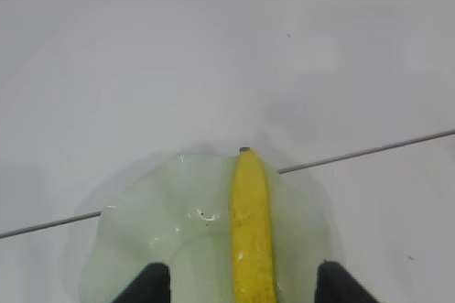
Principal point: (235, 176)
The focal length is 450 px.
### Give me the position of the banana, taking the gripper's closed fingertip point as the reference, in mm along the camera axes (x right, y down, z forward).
[14, 69, 267]

